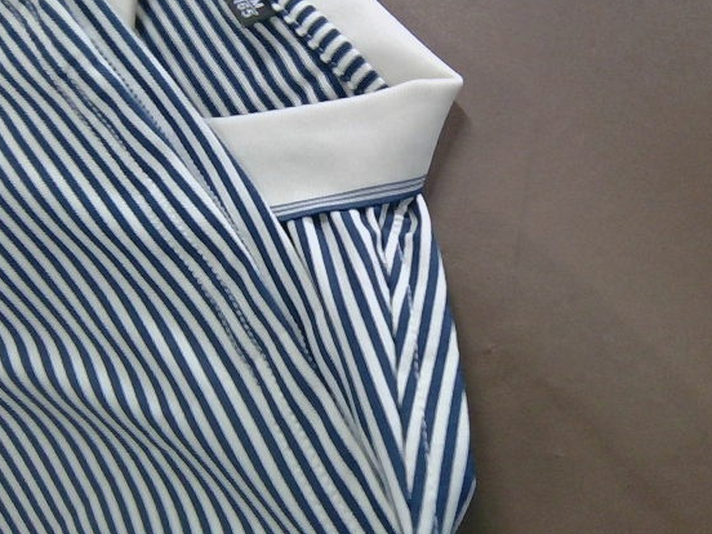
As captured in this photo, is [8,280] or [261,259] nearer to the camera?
[261,259]

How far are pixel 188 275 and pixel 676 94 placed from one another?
0.18m

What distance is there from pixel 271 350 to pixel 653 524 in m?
0.14

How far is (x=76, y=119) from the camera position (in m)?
0.22

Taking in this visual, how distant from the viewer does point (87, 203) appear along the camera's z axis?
212 millimetres

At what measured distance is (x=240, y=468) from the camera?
0.20 metres

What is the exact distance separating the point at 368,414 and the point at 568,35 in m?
0.15

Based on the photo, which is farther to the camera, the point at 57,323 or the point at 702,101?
the point at 57,323

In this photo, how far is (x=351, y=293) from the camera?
0.19 m

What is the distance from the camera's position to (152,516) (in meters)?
0.21

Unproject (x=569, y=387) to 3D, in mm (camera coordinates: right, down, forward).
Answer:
(72, 40, 199)

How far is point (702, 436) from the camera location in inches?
7.57

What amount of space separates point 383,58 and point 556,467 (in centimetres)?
15.1

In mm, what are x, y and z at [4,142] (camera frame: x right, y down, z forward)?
(-132, -47, 226)

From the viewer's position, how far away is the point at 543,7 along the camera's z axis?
0.699 ft

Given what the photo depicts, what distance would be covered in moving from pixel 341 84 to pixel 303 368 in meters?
0.10

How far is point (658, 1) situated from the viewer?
8.21 inches

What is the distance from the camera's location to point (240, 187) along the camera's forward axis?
0.21 meters

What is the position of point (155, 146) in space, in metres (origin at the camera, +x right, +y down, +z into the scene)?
(-0.071, -0.042, 0.211)

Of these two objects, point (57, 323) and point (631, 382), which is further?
point (57, 323)

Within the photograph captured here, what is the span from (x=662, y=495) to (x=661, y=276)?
71mm
